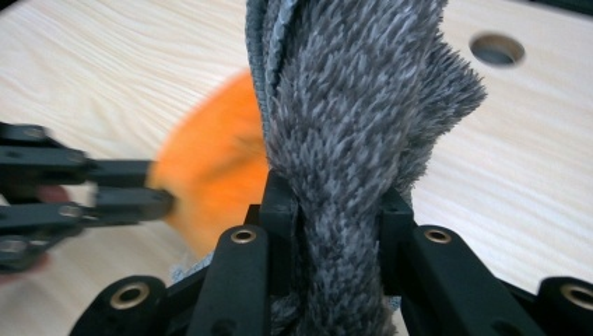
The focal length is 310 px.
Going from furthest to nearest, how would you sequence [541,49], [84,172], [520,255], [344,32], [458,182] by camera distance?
[541,49], [458,182], [520,255], [84,172], [344,32]

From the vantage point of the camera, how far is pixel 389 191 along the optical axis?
0.086 meters

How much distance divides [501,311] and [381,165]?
37 millimetres

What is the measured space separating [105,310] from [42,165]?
143 millimetres

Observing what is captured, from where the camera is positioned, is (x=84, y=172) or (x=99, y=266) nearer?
(x=84, y=172)

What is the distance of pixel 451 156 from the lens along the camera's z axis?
0.798 ft

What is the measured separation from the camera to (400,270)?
7.6 centimetres

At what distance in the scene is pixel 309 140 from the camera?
0.251 feet

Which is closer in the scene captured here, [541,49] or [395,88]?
[395,88]

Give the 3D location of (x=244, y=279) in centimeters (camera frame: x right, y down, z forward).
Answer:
(-1.0, 2.1, 5.8)

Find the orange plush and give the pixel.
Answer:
(216,168)

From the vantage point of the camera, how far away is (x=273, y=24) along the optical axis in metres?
0.080

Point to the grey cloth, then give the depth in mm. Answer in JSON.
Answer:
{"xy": [350, 90], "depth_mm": 72}

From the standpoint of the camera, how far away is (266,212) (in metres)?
0.075

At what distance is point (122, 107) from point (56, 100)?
7.7cm

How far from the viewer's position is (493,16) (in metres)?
0.323

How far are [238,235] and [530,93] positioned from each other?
307 mm

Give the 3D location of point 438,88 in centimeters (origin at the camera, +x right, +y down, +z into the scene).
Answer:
(4.1, -2.3, 8.8)

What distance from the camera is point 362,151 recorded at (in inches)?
2.91
